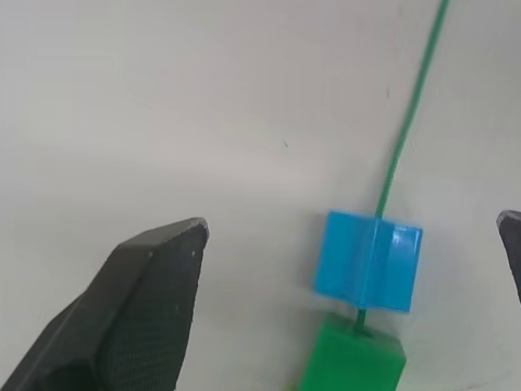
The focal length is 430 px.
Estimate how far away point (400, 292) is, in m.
0.135
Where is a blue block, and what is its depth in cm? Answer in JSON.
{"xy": [370, 255], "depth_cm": 13.5}
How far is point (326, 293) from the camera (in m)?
0.140
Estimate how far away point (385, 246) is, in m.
0.136
